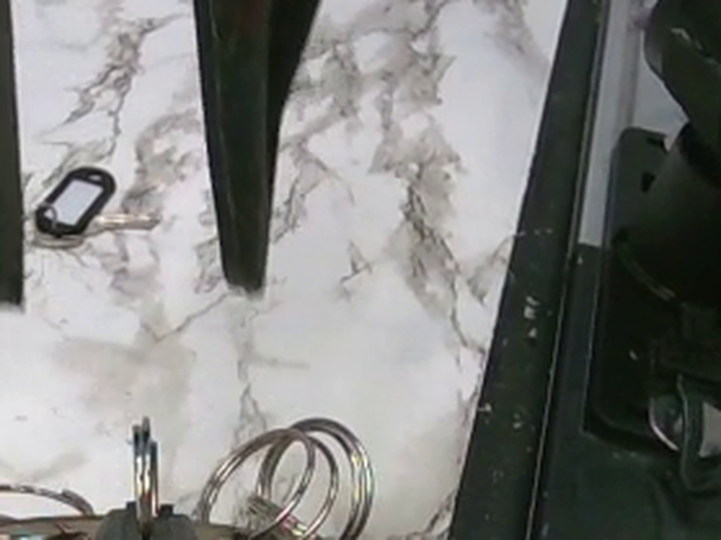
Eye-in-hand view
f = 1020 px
Question: For point (x=233, y=270) and point (x=378, y=448), whose distance to the camera is larger?
Answer: point (x=378, y=448)

Question: what is distance between point (x=233, y=270) and point (x=3, y=40)
Answer: 5.4 cm

Question: Let me know the depth of point (x=117, y=375).
Answer: 35.9 cm

Question: Compared with point (x=151, y=264), is point (x=3, y=40) farther from the camera? Write 1 for yes and 0 for no.
Answer: 0

Question: Okay, point (x=280, y=267) versus point (x=598, y=538): which one's closer to the camera?
Answer: point (x=598, y=538)

Question: I want to know how far point (x=598, y=538) is from point (x=117, y=375).
Answer: 17.7 cm

